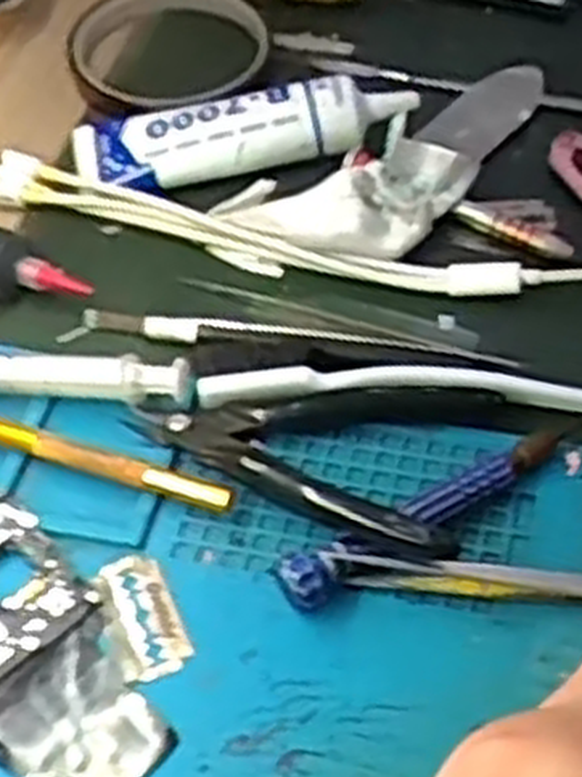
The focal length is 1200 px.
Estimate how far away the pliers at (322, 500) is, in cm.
38.6
